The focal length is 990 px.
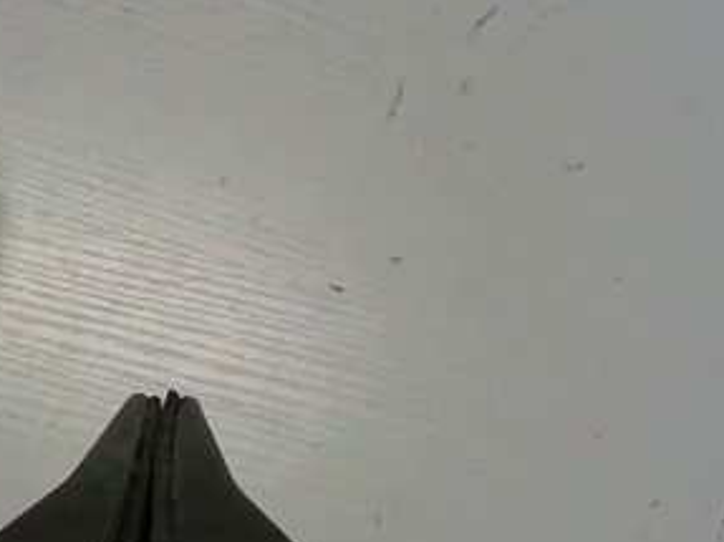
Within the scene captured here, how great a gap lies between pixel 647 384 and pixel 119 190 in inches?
7.19

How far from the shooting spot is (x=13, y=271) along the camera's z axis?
306 millimetres

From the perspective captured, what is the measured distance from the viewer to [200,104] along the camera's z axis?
0.332 m

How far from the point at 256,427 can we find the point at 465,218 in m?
0.099

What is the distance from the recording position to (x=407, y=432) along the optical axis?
0.317 meters

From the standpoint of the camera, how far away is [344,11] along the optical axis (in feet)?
1.147

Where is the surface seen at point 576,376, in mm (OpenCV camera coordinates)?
(68, 34, 332)

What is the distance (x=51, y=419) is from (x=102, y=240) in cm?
6.0

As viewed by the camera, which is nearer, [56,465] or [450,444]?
[56,465]

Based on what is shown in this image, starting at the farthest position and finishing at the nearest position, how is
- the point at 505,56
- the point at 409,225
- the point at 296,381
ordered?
the point at 505,56
the point at 409,225
the point at 296,381

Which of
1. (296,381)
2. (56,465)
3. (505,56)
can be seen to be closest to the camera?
(56,465)

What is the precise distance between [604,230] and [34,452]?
20.1 centimetres

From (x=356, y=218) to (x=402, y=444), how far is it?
0.075 m

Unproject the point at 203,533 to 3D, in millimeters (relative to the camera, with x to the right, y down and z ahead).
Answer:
(-15, 25, 91)

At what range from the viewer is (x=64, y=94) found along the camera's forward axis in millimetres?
323

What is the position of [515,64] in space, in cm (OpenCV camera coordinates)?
(5.2, -7.1, 35.6)

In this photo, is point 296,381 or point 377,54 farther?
point 377,54

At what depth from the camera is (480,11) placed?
359 millimetres

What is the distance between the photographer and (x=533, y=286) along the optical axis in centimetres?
33.7

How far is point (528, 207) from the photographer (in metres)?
0.344

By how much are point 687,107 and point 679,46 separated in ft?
0.075

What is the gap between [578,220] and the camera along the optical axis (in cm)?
34.6

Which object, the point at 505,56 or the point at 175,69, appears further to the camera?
the point at 505,56
